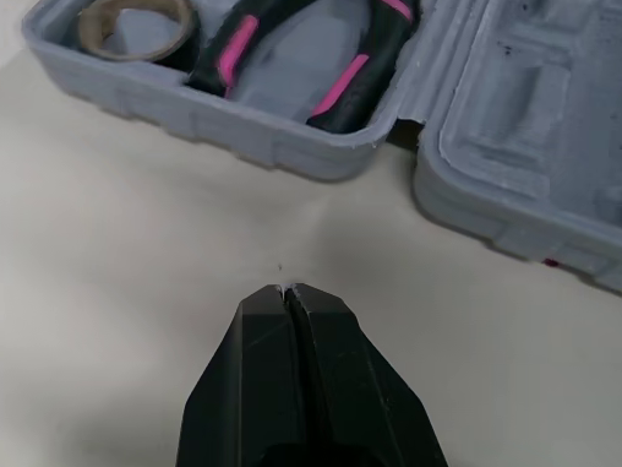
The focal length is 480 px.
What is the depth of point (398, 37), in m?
0.145
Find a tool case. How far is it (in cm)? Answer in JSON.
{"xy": [512, 74], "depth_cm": 14.7}
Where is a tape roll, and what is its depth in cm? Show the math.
Location: (98, 17)
Edges: (80, 15), (200, 32)
Apparent size = sqrt((200 - 80)**2 + (32 - 15)**2) = 121 px
True size ~ 4.3 cm
Distance = focal length * true size / apparent size = 480 * 4.3 / 121 = 17.1 cm
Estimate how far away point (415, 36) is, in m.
0.148
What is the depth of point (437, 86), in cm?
13.3
